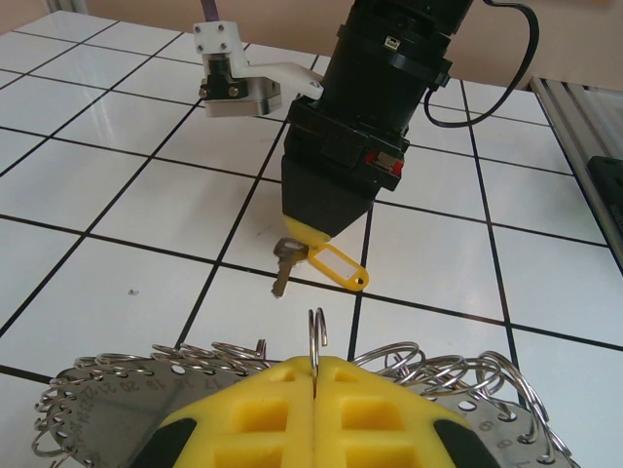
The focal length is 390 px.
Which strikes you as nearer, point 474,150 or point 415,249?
point 415,249

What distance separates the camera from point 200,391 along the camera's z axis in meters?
0.103

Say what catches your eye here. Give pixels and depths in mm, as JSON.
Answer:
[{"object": "key", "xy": [283, 269], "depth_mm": 270}, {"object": "yellow tag", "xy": [337, 264], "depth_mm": 276}]

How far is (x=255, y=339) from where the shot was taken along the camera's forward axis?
232 mm

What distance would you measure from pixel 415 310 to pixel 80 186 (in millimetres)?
278

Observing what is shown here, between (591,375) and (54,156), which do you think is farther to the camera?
(54,156)

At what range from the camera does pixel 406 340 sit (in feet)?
0.789

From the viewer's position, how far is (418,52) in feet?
0.590

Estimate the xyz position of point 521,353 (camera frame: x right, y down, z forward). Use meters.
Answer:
(0.133, 0.074, 0.241)

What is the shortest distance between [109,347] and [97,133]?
23.4 centimetres

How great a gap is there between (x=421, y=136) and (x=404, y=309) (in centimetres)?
22.5

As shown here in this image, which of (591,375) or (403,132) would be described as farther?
(591,375)

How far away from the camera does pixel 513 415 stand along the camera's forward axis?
0.101 metres

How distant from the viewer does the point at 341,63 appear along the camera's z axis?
19.2 cm

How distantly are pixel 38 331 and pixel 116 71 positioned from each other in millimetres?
348

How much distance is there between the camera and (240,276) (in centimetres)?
26.3

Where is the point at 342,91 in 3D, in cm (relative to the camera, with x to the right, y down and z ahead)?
(1.6, -7.3, 19.5)

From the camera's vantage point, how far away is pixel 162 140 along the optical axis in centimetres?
36.5
